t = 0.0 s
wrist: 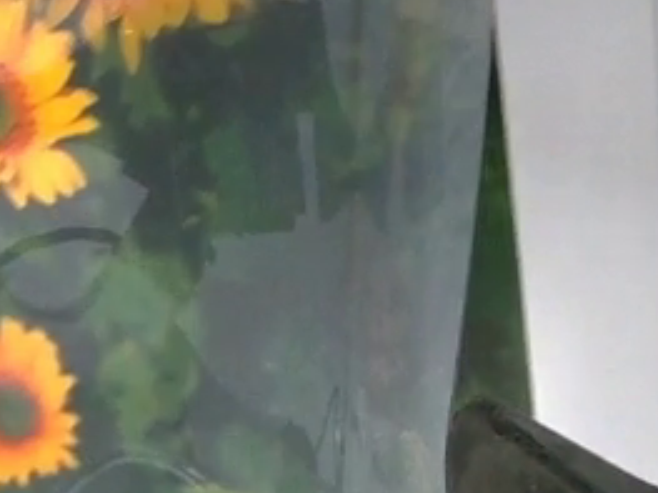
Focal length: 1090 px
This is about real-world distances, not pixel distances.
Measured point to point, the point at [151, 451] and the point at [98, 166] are 7 centimetres apart.
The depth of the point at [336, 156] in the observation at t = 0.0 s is 21 centimetres.
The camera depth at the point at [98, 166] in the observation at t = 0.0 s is 23 centimetres.
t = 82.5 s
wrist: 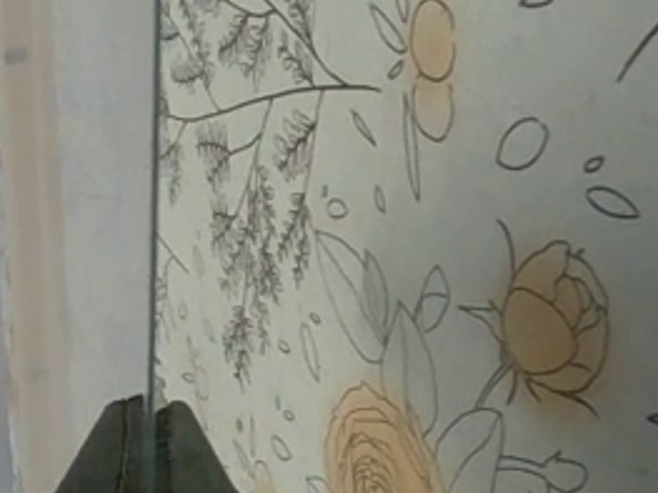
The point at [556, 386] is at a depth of 12 centimetres.
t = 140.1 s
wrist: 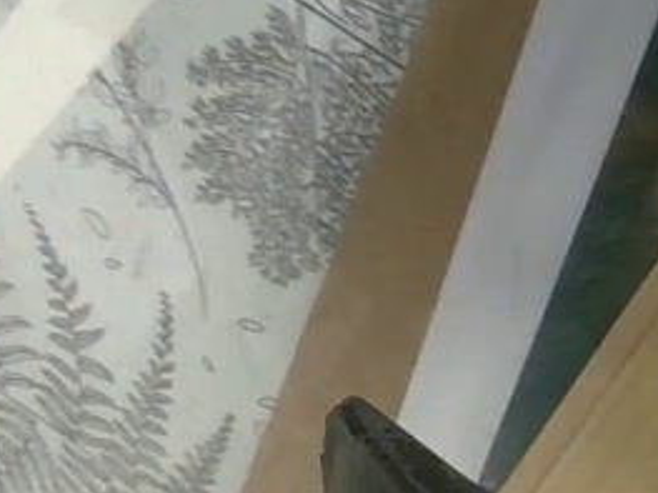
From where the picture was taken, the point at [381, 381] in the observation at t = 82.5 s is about 16 centimetres away.
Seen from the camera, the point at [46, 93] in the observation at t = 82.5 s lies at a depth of 36 centimetres.
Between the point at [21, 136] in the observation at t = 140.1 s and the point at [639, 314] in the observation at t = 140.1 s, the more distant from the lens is the point at [21, 136] in the observation at t = 140.1 s.
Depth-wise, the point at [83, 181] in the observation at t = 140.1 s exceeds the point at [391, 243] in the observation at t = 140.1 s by 4 centimetres.
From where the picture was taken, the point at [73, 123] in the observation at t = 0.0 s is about 23 centimetres away.
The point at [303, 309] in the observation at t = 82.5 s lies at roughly 18 centimetres from the camera.
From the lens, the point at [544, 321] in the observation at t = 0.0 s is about 20 centimetres away.
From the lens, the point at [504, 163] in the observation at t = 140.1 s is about 17 centimetres away.
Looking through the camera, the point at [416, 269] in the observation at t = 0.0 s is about 21 centimetres away.
